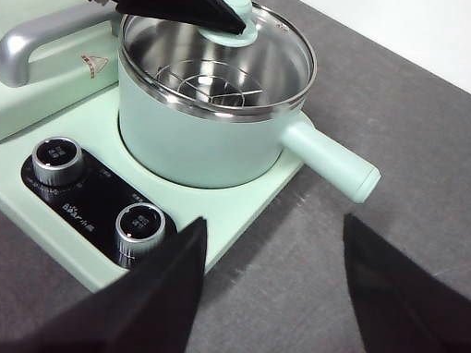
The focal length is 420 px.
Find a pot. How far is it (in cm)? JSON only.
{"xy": [243, 119], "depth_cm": 29.2}
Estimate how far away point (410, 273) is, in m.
0.087
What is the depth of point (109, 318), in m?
0.072
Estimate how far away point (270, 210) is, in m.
0.414
